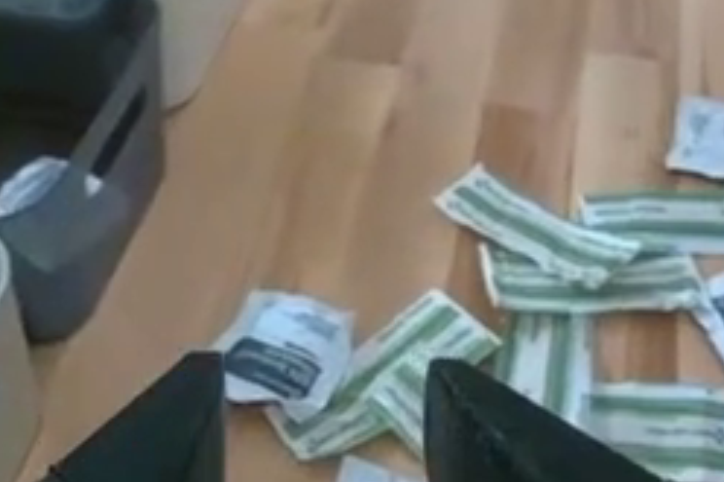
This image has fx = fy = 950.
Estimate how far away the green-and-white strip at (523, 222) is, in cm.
39.6
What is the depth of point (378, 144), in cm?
43.4
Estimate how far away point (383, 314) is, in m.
0.370
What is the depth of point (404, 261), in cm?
38.6
